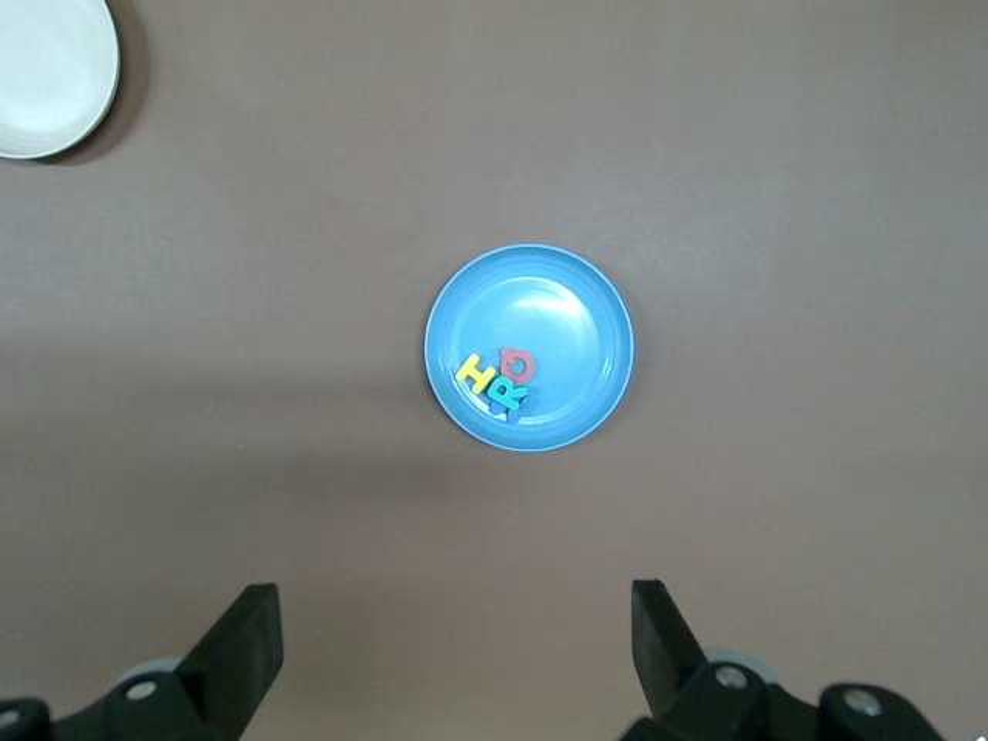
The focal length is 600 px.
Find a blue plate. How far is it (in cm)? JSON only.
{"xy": [547, 309], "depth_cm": 57.9}
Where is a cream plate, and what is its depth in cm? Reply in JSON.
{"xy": [48, 70], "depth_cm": 57.1}
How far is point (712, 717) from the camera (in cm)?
9.4
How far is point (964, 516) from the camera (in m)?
0.590
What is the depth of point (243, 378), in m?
0.605
